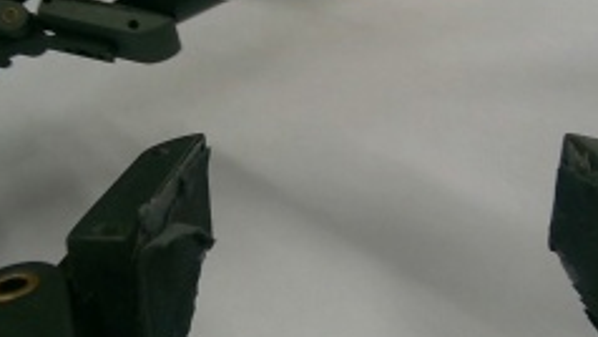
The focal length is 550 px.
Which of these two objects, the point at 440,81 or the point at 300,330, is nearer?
the point at 300,330

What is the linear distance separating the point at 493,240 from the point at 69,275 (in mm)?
145

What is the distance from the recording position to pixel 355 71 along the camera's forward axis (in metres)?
0.257

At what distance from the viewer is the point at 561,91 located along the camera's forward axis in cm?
20.1

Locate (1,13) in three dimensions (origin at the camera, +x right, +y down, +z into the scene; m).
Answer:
(-0.090, -0.047, 0.169)

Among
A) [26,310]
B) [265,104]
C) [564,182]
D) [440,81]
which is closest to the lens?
[26,310]

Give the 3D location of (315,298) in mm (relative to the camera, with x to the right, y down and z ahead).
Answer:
(6, 47, 199)

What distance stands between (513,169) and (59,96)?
28.8 cm

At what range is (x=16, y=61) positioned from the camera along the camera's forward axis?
410 mm

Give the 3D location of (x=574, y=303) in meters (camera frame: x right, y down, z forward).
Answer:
(0.082, 0.040, 0.159)

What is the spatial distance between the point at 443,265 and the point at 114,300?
0.444ft

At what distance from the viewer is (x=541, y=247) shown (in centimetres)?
17.2

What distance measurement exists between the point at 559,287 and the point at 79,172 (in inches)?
9.65

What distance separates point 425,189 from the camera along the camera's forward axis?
20.4 cm

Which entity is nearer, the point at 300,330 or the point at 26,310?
the point at 26,310

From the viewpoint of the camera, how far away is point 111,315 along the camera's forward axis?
0.072 meters

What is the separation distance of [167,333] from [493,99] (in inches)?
6.82

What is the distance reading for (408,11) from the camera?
0.265m

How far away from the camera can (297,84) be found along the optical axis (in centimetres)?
27.0

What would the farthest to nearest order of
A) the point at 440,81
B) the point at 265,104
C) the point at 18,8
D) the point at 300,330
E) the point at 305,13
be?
the point at 305,13 → the point at 265,104 → the point at 440,81 → the point at 300,330 → the point at 18,8

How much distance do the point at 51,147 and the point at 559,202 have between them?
304 millimetres

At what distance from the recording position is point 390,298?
0.186 meters

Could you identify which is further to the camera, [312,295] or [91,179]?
[91,179]
